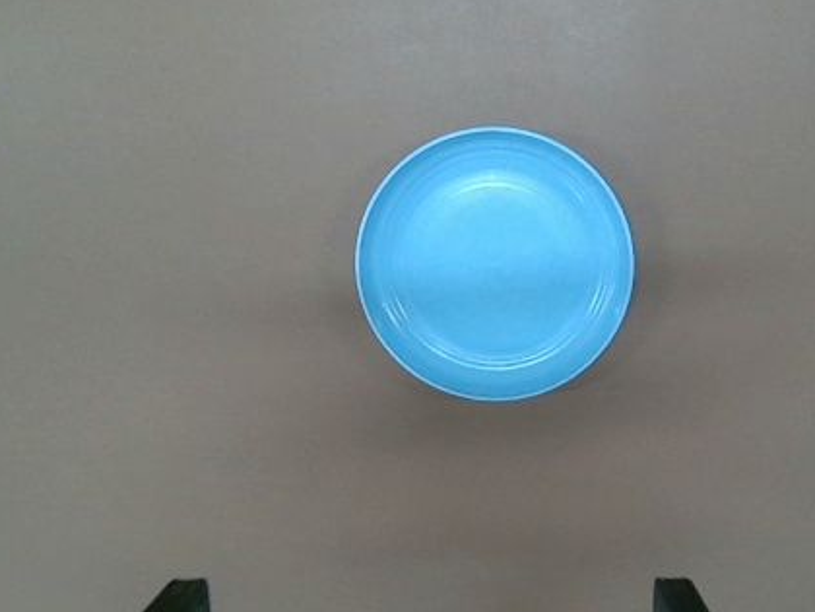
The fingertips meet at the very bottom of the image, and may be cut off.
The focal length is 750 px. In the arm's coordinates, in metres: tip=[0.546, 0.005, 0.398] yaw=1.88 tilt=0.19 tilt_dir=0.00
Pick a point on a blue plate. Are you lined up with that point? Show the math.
Blue plate: at (495, 253)
Spot straight below the gripper: (498, 249)
Offset right in the picture ≈ -0.002 m
Offset up in the picture ≈ -0.004 m
Picture right, in the arm's axes = (cos(yaw), sin(yaw)) = (cos(1.88), sin(1.88)) = (-0.304, 0.953)
Picture up, in the arm's axes = (-sin(yaw), cos(yaw)) = (-0.953, -0.304)
Move = offset right · picture right + offset up · picture up = -0.002 · (-0.304, 0.953) + (-0.004) · (-0.953, -0.304) = (0.004, -0.001) m
Goal = tip + move = (0.546, 0.005) + (0.004, -0.001) = (0.550, 0.004) m
Length of the move = √(0.004² + (-0.001)²) = 0.004 m
Lined up (within 0.02 m)? 0.004 < 0.02, so yes
